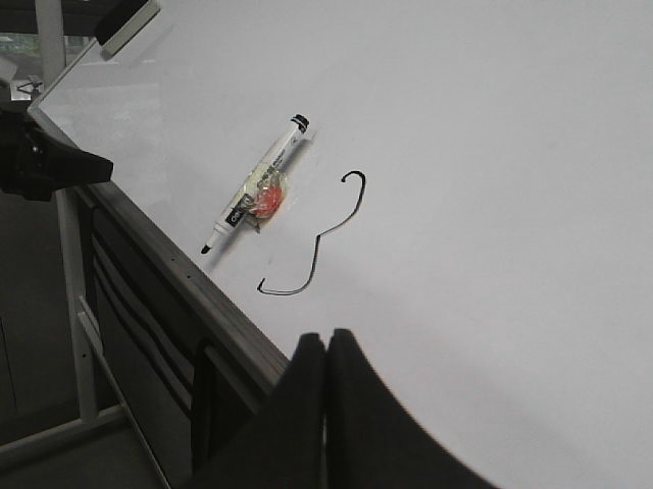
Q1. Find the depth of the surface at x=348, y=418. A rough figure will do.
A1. 3 inches

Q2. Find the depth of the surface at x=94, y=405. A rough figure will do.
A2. 40 inches

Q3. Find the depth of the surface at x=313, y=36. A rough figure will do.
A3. 20 inches

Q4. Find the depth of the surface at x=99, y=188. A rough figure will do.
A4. 23 inches

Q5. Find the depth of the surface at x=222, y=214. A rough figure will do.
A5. 16 inches

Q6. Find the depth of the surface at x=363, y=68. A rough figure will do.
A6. 17 inches

